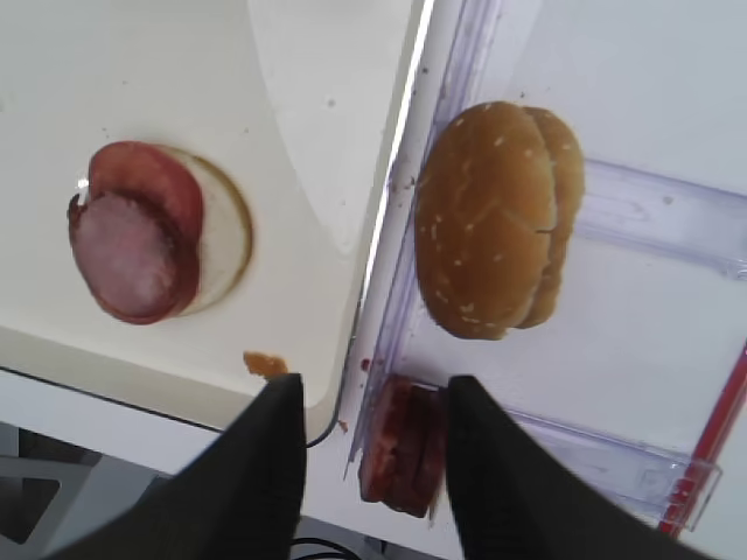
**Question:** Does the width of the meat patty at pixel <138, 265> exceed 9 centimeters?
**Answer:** no

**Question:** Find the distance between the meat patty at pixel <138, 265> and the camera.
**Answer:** 26.9 centimeters or so.

